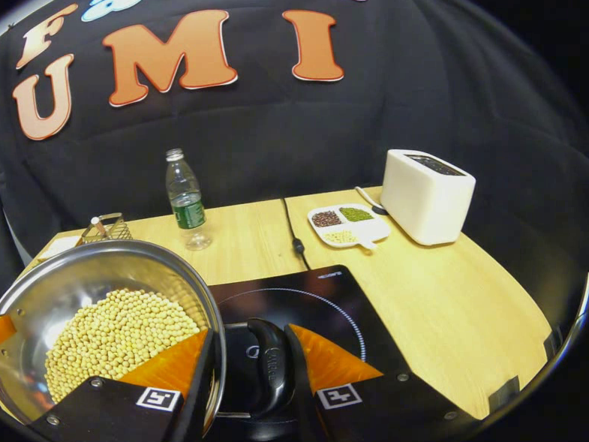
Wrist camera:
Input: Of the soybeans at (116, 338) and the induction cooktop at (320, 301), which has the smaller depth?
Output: The soybeans.
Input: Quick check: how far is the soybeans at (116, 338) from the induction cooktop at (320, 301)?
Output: Best guess: 23.4 cm.
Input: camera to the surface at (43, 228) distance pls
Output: About 49.5 cm from the camera.
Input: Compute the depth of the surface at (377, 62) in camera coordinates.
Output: The depth is 58.5 cm.
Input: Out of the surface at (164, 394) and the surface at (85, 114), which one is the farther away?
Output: It's the surface at (85, 114).
